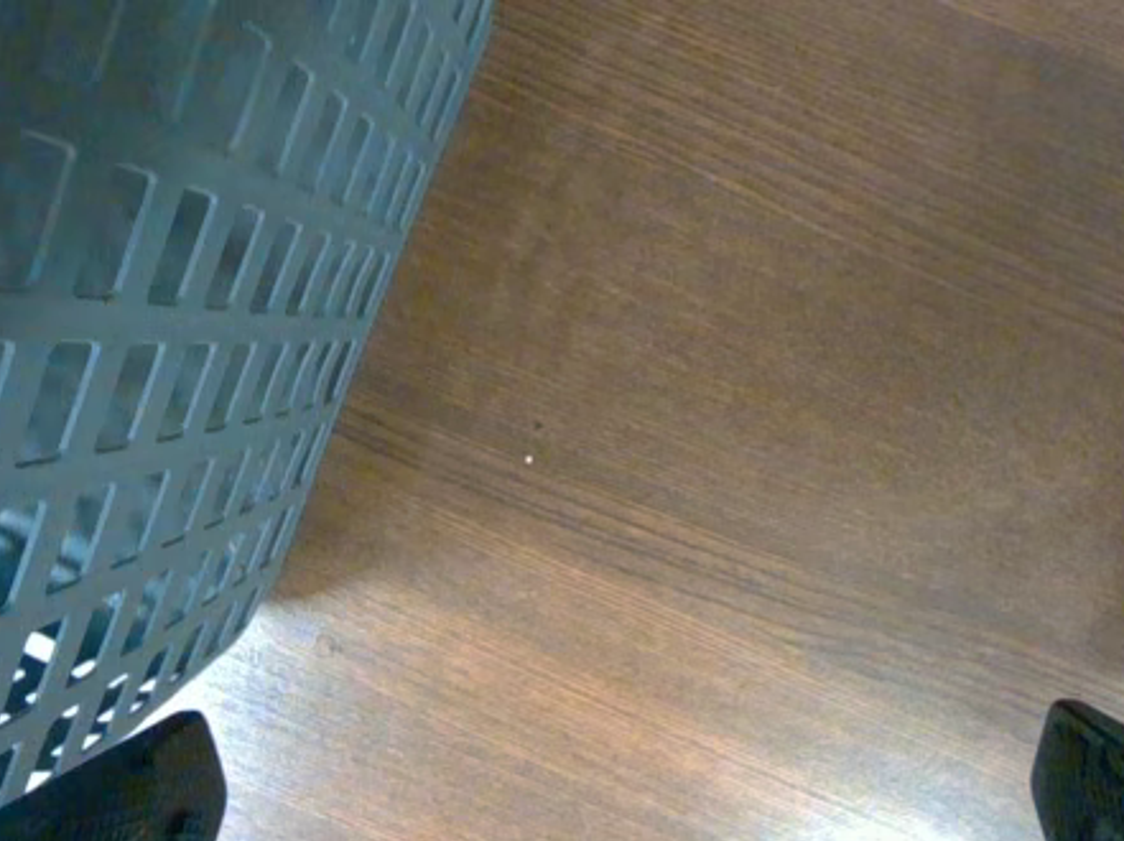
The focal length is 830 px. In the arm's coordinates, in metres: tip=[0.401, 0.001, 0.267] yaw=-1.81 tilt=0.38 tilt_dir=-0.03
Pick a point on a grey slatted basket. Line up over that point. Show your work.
Grey slatted basket: pixel (126, 174)
Where the gripper would land: (685, 488)
Error right in the image ≈ -0.101 m
Error up in the image ≈ 0.081 m
Image right, in the arm's axes = (cos(yaw), sin(yaw)) = (cos(-1.81), sin(-1.81)) = (-0.237, -0.972)
Image up, in the arm's axes = (-sin(yaw), cos(yaw)) = (0.972, -0.237)
Move = error right * image right + error up * image up = -0.101 * (-0.237, -0.972) + 0.081 * (0.972, -0.237) = (0.103, 0.079) m
Target = tip + move = (0.401, 0.001) + (0.103, 0.079) = (0.504, 0.080) m
Distance to move = sqrt(0.103^2 + 0.079^2) = 0.130 m
Lined up before the move (within 0.02 m)? 0.130 >= 0.02, so no
